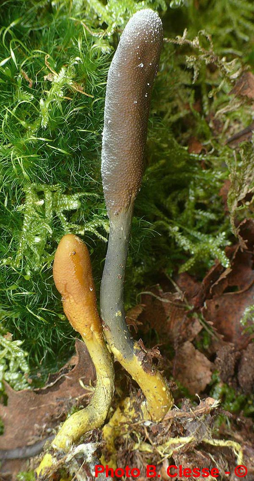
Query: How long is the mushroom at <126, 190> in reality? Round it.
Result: 3in
